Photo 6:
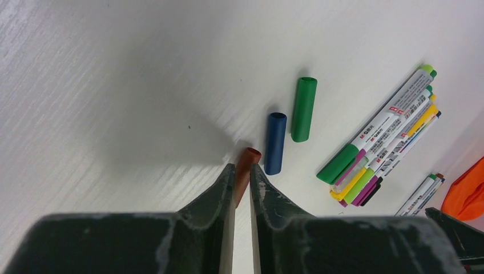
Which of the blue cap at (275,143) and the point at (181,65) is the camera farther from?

The blue cap at (275,143)

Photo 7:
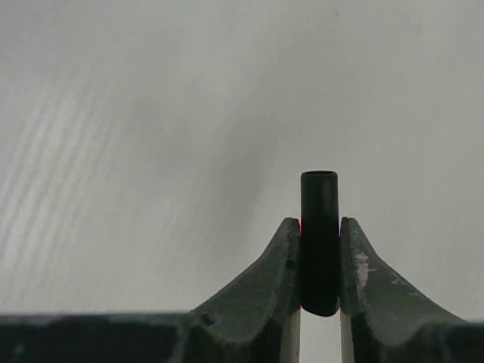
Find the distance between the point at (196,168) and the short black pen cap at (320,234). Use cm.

8.4cm

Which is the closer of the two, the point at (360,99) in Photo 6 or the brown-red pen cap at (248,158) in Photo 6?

The brown-red pen cap at (248,158) in Photo 6

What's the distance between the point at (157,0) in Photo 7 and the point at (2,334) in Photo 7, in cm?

17.6cm

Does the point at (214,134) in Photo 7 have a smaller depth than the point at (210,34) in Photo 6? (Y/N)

N

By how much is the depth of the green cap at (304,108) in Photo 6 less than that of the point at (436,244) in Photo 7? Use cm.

6.6cm

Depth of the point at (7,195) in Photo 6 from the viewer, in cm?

10.1cm

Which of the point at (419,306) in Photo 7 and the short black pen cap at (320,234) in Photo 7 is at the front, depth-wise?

The point at (419,306) in Photo 7

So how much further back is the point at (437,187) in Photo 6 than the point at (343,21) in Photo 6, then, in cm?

26.1cm

